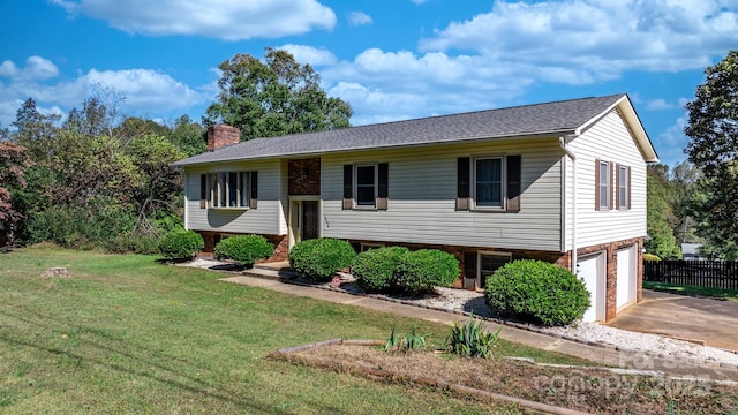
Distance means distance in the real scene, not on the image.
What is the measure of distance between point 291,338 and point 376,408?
3.31m

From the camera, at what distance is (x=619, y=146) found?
14641 millimetres

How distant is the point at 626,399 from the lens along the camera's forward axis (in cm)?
525

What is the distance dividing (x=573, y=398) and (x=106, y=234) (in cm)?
2319

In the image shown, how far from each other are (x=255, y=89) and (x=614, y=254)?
31.7 m

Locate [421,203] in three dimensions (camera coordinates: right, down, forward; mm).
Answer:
(1503, -116, 13688)

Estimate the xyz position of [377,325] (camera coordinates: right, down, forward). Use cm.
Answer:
(17, 239, 966)

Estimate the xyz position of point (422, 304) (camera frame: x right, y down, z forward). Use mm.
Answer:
(1306, 2373, 11641)

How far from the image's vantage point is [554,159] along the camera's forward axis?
37.2ft

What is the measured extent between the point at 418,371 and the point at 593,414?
1.98 meters

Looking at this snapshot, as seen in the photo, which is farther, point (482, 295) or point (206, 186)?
point (206, 186)

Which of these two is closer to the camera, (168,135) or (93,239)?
(93,239)

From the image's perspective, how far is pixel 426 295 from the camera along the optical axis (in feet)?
41.1

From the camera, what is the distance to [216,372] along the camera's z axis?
233 inches

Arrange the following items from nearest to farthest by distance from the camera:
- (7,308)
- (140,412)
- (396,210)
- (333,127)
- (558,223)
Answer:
(140,412) → (7,308) → (558,223) → (396,210) → (333,127)

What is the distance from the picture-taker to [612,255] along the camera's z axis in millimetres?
14336

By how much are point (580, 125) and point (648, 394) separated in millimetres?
7005

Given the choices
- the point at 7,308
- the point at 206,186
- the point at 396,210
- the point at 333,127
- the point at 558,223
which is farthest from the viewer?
the point at 333,127

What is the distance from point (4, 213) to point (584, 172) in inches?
878

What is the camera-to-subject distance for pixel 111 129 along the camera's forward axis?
3416 cm

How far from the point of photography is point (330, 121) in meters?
39.9

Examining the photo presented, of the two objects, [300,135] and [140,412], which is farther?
[300,135]

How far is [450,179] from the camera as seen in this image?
13.1 metres
